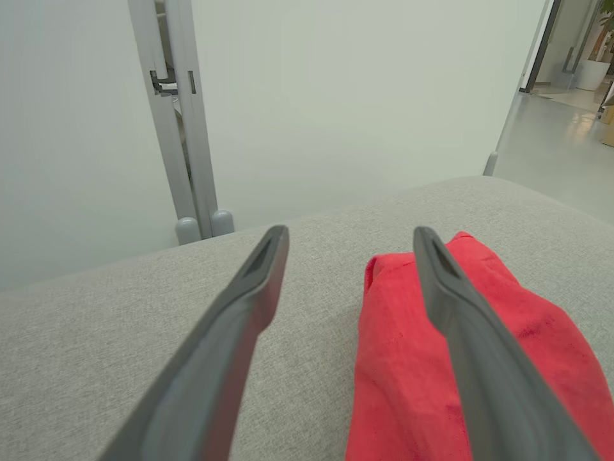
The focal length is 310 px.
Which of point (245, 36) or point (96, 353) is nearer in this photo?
point (96, 353)

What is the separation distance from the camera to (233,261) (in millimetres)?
331

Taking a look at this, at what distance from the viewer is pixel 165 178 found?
1.888ft

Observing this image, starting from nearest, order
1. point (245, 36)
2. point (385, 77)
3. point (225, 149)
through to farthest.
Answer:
point (245, 36) < point (225, 149) < point (385, 77)

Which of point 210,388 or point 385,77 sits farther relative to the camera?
point 385,77

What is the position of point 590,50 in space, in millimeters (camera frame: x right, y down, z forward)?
(3436, -2188, 3206)

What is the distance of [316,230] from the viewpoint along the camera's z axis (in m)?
0.38

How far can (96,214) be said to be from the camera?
55.4cm

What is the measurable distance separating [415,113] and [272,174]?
0.41 metres

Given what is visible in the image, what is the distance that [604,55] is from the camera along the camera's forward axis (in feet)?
10.18

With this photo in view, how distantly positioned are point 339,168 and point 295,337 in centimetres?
55.7

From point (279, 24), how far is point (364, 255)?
1.448 ft

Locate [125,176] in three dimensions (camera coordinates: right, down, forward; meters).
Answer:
(-0.300, -0.091, 0.544)

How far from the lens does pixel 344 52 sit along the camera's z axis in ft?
1.97

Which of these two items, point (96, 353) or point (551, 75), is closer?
point (96, 353)

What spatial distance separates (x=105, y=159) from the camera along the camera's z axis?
51.7 cm

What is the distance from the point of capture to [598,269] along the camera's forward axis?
323 millimetres

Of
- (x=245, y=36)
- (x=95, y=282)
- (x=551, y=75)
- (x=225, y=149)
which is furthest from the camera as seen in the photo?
(x=551, y=75)

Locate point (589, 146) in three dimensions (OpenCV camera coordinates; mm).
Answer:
(2296, -679, 2208)

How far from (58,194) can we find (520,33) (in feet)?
3.75

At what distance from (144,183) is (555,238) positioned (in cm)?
64.6

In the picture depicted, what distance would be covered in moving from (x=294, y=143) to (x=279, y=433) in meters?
0.56

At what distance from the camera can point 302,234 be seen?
37.1cm
